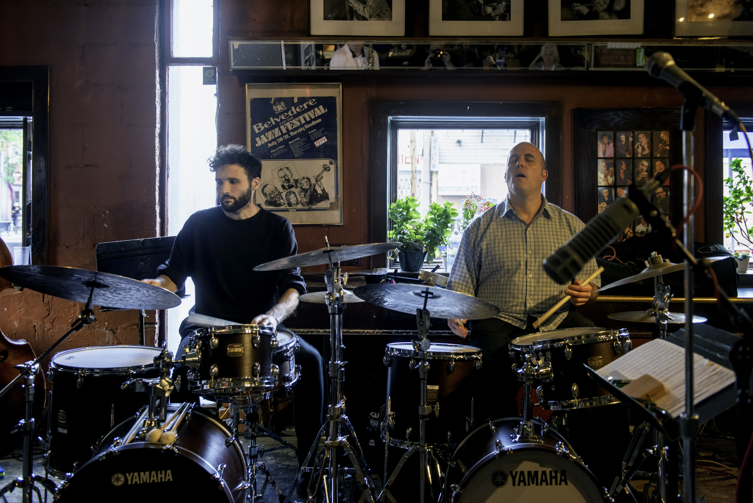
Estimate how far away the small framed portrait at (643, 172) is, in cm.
376.6
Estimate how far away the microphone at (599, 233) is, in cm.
109.4
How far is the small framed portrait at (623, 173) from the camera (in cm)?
376.8
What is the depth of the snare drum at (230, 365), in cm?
213.1
